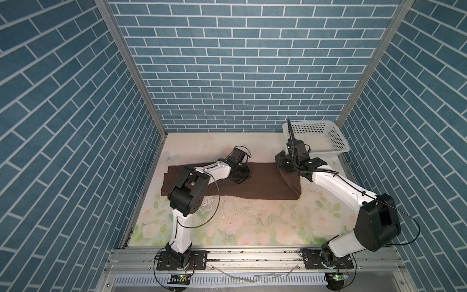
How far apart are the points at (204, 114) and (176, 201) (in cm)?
72.6
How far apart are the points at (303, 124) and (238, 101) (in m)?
0.448
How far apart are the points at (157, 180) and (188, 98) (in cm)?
50.5
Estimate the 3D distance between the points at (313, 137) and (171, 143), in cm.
95.6
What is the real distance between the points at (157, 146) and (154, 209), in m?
0.457
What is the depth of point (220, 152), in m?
1.141
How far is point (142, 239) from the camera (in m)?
0.810
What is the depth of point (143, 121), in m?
1.020
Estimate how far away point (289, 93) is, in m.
1.040
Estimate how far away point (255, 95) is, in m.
1.045
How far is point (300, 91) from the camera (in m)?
1.029
